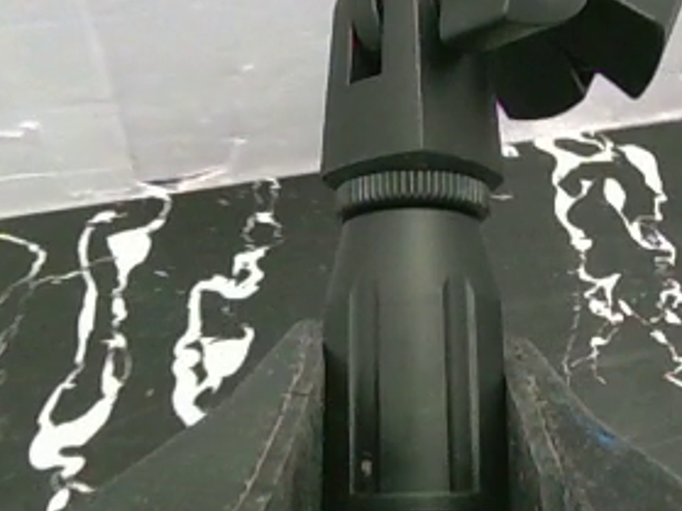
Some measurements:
Could you estimate how far the spot at (641, 385) is from the camera? No need to be exact. Reply in plain English.
=> I'd say 0.26m.
what depth is the spot at (257, 143) at
No need to be exact. Reply in plain English.
=> Its depth is about 0.34m.
What's farther from the viewpoint: the spot at (250, 91) or the spot at (658, 316)? Reply in plain English.
=> The spot at (250, 91) is deeper.
How far back is the spot at (69, 184) relative to the spot at (453, 187), as seen by the camera? No need to be exact. Reply in plain English.
=> The spot at (69, 184) is 0.22m farther back.
The spot at (260, 270) is how far from the camera? No need to be exact. Reply in plain English.
=> The depth is 0.31m.
